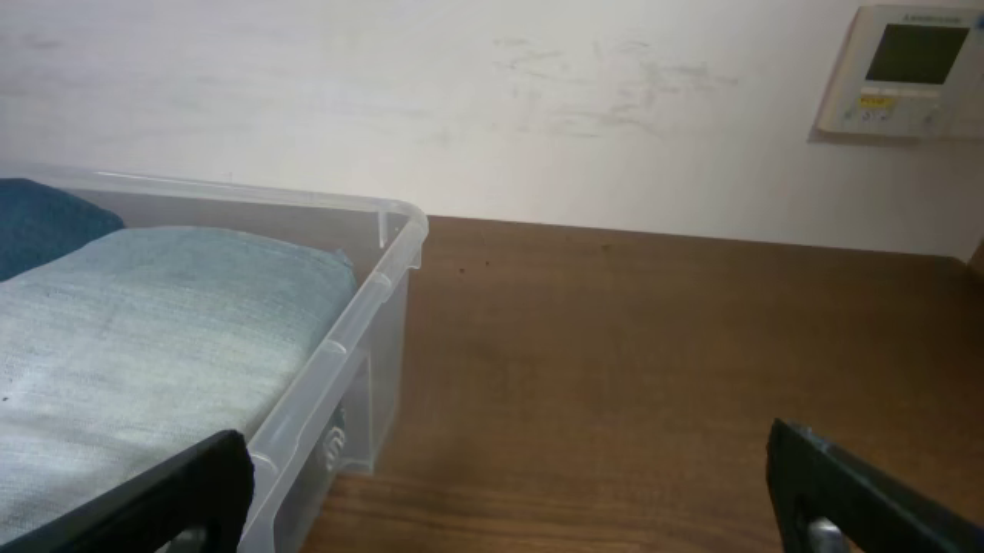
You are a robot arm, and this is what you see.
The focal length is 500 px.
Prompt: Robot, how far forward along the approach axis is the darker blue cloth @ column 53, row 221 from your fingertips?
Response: 19.5 centimetres

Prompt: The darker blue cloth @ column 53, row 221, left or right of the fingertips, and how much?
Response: left 24.9 centimetres

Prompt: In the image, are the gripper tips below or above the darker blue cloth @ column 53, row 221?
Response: below

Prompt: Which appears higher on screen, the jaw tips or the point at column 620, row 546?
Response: the jaw tips

